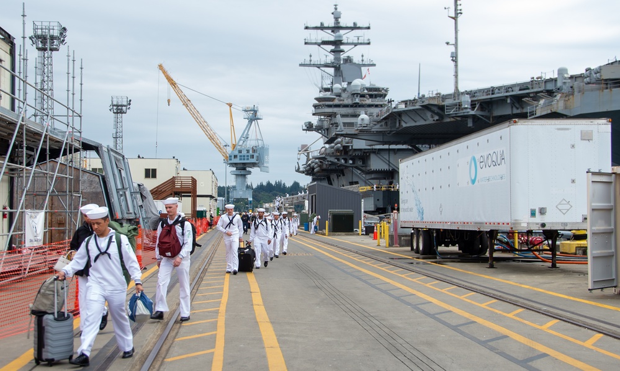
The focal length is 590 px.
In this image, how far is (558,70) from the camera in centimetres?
4044

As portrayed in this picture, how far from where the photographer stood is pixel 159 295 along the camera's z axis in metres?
9.02

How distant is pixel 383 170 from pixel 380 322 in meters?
62.0

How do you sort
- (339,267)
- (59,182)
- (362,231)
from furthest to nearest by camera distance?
(362,231) → (59,182) → (339,267)

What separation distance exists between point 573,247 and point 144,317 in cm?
1737

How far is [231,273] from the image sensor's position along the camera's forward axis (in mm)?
15977

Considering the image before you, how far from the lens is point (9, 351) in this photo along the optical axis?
24.1 ft

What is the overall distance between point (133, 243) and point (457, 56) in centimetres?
4375

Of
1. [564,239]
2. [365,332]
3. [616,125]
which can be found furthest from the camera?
[616,125]

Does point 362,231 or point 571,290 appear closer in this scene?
point 571,290

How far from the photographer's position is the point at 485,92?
148ft

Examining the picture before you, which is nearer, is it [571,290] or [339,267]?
[571,290]

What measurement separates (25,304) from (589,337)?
31.5ft

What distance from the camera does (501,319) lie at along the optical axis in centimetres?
930

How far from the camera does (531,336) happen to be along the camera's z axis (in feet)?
26.4

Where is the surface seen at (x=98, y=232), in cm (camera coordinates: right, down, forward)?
(-234, 52, 657)

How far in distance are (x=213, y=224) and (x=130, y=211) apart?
5276 centimetres

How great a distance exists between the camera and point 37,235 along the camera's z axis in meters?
15.0

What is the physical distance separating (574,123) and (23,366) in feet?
45.6

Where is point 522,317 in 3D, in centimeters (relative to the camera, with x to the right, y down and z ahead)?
(339, 212, 945)

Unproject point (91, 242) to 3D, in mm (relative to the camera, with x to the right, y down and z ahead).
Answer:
(-2442, 642, 6605)

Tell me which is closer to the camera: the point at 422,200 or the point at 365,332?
the point at 365,332

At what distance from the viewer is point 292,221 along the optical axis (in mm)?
37500
